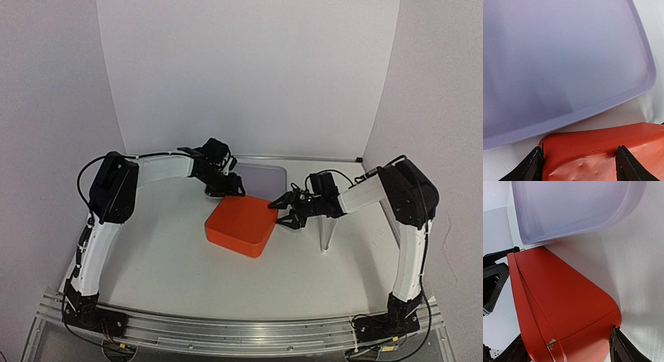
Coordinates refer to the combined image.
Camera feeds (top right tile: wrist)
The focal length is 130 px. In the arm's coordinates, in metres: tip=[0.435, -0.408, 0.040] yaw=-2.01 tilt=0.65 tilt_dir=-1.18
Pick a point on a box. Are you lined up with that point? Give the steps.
Box: at (606, 150)
Spot straight below the gripper: (579, 154)
Error right in the image ≈ 0.016 m
Error up in the image ≈ 0.004 m
Image right, in the arm's axes = (cos(yaw), sin(yaw)) = (cos(-2.01), sin(-2.01)) = (-0.425, -0.905)
Image up, in the arm's axes = (-sin(yaw), cos(yaw)) = (0.905, -0.425)
Move = error right · image right + error up · image up = 0.016 · (-0.425, -0.905) + 0.004 · (0.905, -0.425) = (-0.003, -0.016) m
Target = tip + move = (0.435, -0.408) + (-0.003, -0.016) = (0.432, -0.424) m
Length of the move = √((-0.003)² + (-0.016)²) = 0.016 m
Lined up (within 0.02 m)? 0.016 < 0.02, so yes
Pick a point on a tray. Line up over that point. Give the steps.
Tray: at (557, 54)
Spot straight below the gripper: (579, 154)
Error right in the image ≈ -0.006 m
Error up in the image ≈ 0.085 m
Image right, in the arm's axes = (cos(yaw), sin(yaw)) = (cos(-2.01), sin(-2.01)) = (-0.425, -0.905)
Image up, in the arm's axes = (-sin(yaw), cos(yaw)) = (0.905, -0.425)
Move = error right · image right + error up · image up = -0.006 · (-0.425, -0.905) + 0.085 · (0.905, -0.425) = (0.079, -0.031) m
Target = tip + move = (0.435, -0.408) + (0.079, -0.031) = (0.514, -0.439) m
Length of the move = √(0.079² + (-0.031)²) = 0.085 m
Lined up already (within 0.02 m)? 0.085 ≥ 0.02, so no
